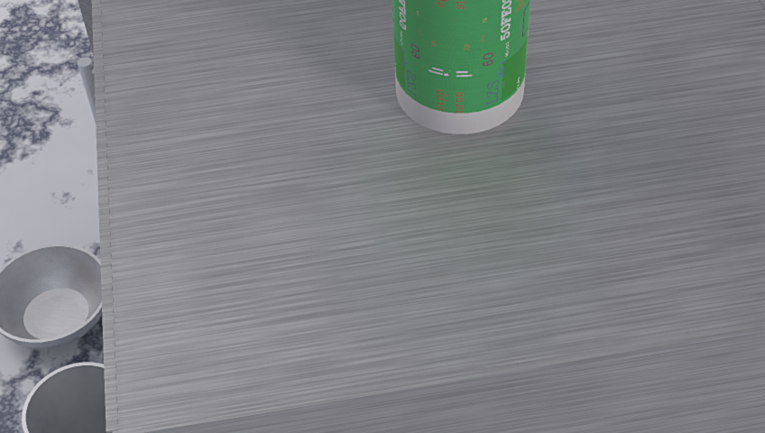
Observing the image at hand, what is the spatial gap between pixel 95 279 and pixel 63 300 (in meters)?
0.037

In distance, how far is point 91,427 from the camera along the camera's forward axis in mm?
1078

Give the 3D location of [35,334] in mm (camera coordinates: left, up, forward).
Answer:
(323, -110, 1174)

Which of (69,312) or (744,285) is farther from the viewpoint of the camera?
(69,312)

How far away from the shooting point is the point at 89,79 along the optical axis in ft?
3.235

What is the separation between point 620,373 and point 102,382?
586 millimetres

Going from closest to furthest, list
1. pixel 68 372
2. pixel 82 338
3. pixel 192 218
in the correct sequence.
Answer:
pixel 192 218
pixel 68 372
pixel 82 338

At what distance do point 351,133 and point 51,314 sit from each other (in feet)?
2.082

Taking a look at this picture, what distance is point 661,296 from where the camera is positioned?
0.570 m

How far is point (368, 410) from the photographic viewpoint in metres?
0.551

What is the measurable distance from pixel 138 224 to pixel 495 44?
192 mm

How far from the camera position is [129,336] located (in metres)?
0.566

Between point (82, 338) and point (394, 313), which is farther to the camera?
point (82, 338)

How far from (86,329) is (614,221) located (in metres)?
0.669

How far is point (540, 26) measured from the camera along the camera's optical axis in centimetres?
69.0

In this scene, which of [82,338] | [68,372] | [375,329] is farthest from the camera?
[82,338]

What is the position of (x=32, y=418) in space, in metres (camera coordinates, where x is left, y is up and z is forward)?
(0.281, -0.161, 1.010)

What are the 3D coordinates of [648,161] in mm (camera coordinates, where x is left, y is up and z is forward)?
(-131, 27, 623)

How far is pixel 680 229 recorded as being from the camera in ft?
1.952

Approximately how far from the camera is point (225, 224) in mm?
607

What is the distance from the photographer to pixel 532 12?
2.291 feet

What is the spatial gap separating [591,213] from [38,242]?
78.5cm
